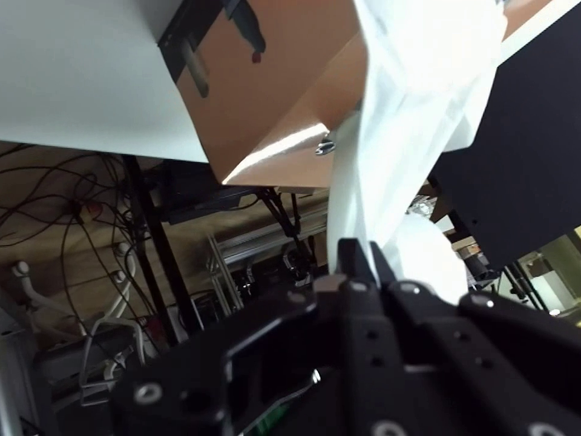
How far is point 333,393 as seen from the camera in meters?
0.088

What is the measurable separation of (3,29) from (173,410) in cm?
27.0

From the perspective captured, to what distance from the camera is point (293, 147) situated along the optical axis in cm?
28.4

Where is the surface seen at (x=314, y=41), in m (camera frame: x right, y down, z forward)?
(0.012, -0.092, 0.233)

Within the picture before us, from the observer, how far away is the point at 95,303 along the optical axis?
7.628ft

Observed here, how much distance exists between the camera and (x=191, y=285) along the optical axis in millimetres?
3211

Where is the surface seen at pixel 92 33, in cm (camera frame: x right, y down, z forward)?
(-12.8, -12.0, 28.5)

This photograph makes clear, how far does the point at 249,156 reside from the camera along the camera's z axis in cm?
27.5

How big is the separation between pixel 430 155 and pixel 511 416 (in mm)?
124

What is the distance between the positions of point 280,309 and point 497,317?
0.055 m

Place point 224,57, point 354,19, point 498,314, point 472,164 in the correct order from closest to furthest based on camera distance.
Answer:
1. point 498,314
2. point 354,19
3. point 224,57
4. point 472,164

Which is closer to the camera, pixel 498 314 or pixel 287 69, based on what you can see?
pixel 498 314

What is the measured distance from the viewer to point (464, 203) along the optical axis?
81.8cm

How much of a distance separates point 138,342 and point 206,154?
1990 mm

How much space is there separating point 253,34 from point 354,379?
0.232 m

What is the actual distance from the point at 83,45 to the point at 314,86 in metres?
0.164

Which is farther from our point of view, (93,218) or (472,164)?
(93,218)

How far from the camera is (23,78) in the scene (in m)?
0.292

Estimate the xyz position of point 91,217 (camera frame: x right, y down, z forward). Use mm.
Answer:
(-835, -1, 1846)

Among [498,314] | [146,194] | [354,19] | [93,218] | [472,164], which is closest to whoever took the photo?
[498,314]

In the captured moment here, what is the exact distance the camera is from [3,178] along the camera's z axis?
1.479 meters

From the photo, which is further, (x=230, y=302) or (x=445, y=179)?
(x=230, y=302)

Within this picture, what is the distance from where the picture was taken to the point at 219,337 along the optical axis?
0.102 metres
